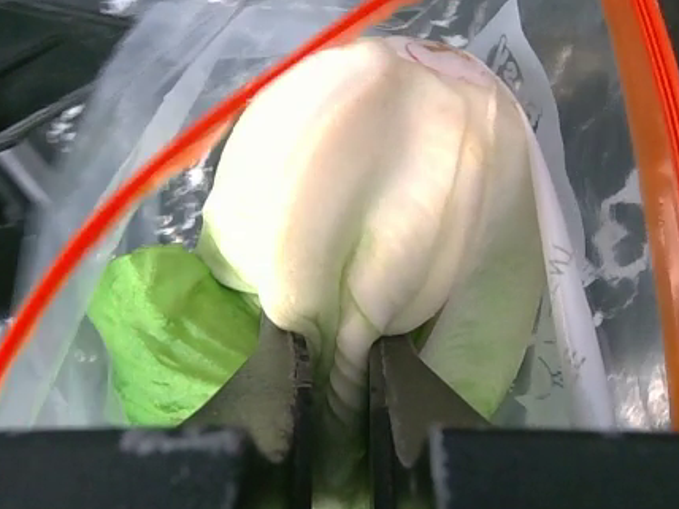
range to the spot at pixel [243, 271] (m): 0.131
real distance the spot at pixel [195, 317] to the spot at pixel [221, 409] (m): 0.058
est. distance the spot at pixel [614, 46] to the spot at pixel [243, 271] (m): 0.154
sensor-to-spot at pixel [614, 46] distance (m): 0.204
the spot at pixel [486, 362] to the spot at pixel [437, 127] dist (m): 0.053
